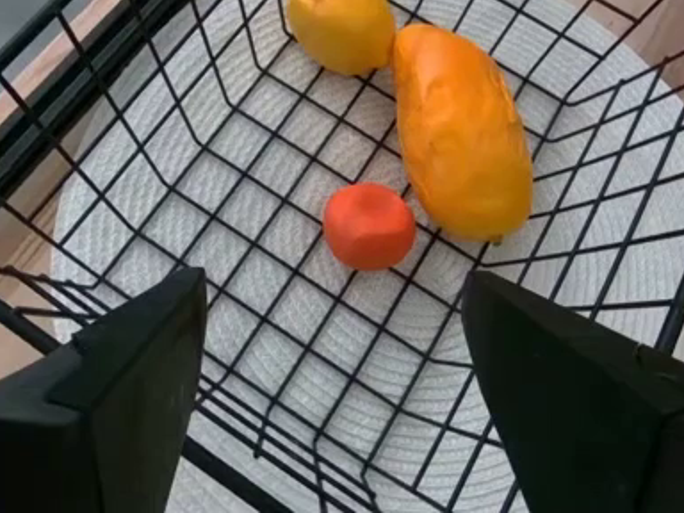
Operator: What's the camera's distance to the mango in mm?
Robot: 261
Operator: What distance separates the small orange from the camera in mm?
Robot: 264
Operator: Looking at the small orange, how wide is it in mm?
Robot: 43
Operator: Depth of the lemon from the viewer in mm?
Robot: 298
